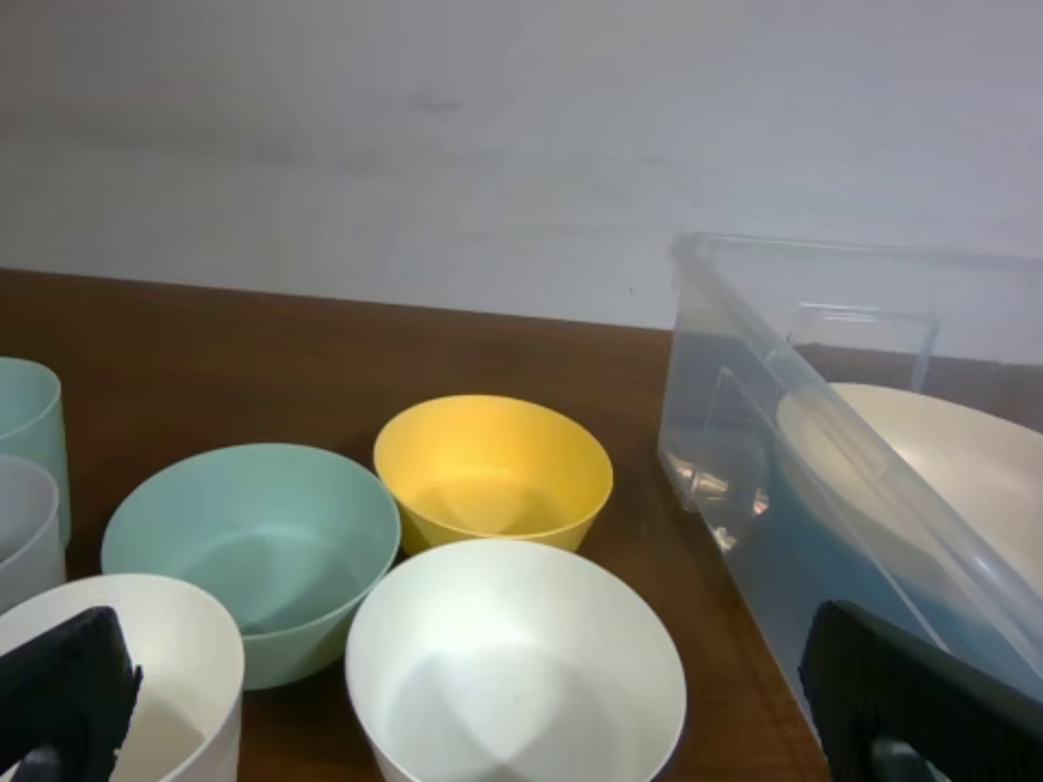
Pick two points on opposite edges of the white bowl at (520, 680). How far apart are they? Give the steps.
Physical span: about 11.6 cm
Edges: (346, 660), (679, 660)
Span in the image = 679 - 346 = 333 px
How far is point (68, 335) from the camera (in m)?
0.521
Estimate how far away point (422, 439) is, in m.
0.386
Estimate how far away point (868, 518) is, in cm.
23.3
